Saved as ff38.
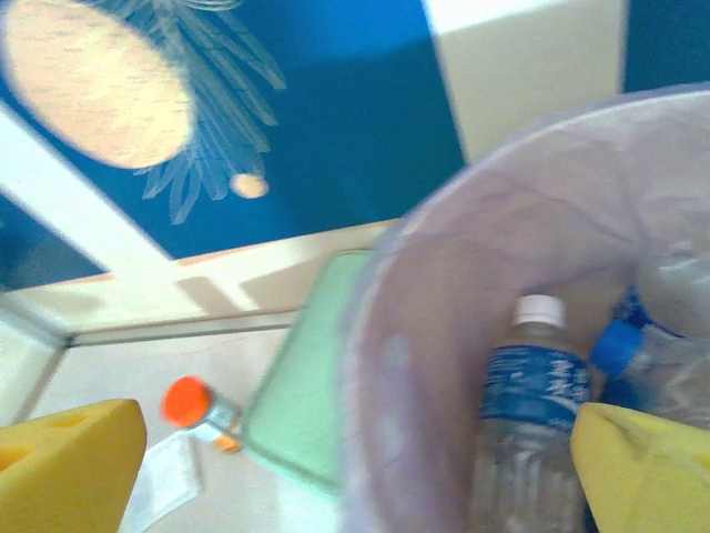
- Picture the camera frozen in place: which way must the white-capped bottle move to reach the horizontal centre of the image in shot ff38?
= left
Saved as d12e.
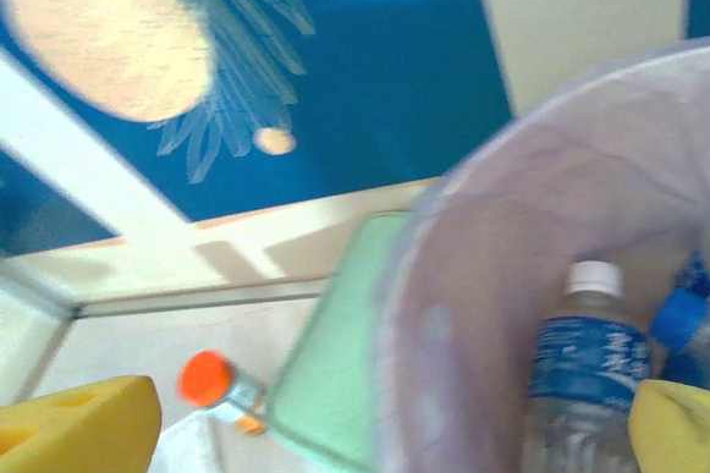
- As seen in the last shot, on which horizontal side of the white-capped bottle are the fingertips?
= left
